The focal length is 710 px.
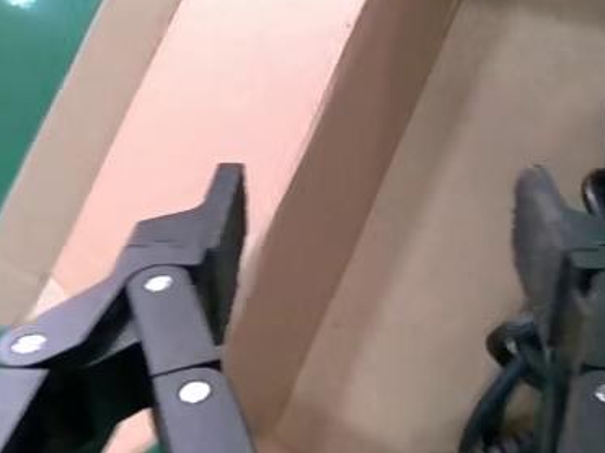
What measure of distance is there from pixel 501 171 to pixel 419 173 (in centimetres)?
3.4

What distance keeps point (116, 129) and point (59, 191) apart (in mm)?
44

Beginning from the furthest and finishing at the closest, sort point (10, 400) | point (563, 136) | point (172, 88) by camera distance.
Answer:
point (172, 88), point (563, 136), point (10, 400)

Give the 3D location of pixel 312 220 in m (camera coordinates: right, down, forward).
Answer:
(0.004, -0.002, 0.278)

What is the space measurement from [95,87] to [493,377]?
251mm

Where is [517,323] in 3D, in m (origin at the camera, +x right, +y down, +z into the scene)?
(0.076, 0.034, 0.249)

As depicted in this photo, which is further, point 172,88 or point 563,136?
point 172,88

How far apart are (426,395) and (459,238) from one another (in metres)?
0.062

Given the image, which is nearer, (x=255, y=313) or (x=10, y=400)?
(x=10, y=400)

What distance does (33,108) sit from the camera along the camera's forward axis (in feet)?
1.378

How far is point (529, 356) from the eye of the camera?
0.239 metres

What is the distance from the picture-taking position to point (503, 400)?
24.6 cm

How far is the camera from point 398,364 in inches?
11.05

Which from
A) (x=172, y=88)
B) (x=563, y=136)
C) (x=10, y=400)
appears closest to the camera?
(x=10, y=400)

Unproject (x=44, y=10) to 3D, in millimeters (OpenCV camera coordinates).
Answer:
(-158, -133, 435)

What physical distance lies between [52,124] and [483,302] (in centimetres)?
24.7

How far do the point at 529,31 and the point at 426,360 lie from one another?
0.141 meters

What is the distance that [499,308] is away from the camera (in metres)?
0.267

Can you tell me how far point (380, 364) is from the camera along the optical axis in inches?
11.18

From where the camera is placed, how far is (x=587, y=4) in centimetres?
27.5

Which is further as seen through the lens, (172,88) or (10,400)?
(172,88)

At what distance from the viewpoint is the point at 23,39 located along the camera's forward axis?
0.438m

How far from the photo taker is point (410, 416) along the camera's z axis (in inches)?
10.78
